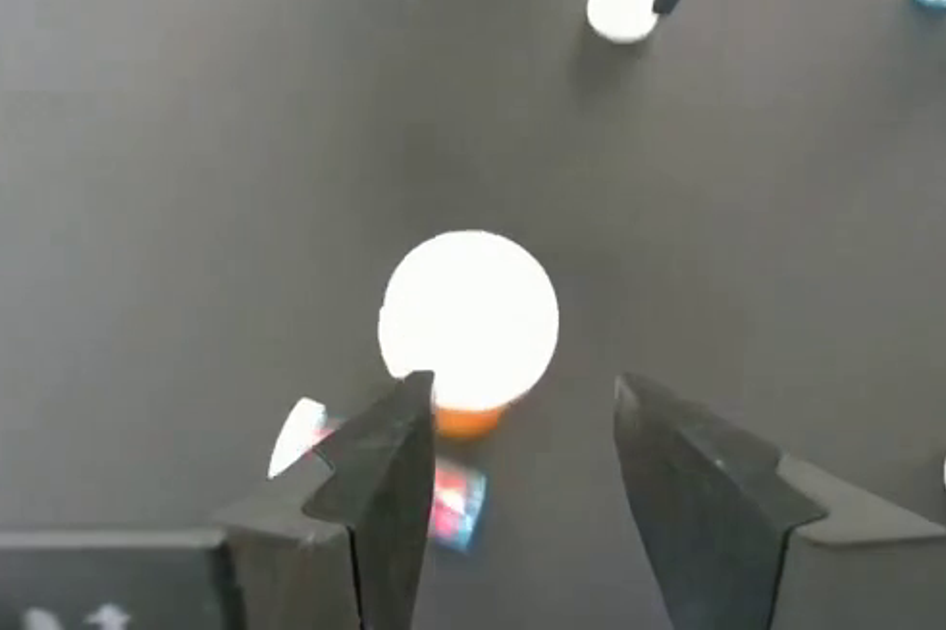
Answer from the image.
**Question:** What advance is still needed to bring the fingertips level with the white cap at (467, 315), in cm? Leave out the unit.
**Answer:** 5.3

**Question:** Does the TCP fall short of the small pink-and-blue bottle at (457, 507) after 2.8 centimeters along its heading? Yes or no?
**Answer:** yes

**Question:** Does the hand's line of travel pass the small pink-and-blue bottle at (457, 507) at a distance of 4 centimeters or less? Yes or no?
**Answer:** no

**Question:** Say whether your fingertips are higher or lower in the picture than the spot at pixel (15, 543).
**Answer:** higher

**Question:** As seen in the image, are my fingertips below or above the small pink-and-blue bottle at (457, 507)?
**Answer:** above

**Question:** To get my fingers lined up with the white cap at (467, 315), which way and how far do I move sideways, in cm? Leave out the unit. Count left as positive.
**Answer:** +1.2

